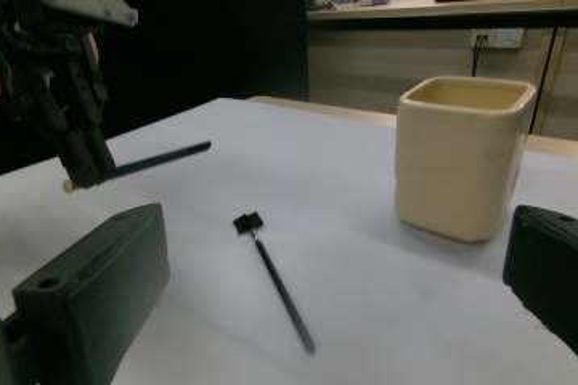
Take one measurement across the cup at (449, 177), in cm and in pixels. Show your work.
True size ≈ 13.3 cm
Opposite edges: (437, 234), (472, 77)
Apparent size = √((472 − 437)² + (234 − 77)²) = 161 px
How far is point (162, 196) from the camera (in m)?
0.394
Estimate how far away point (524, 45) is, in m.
1.241
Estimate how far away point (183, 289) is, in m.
0.266
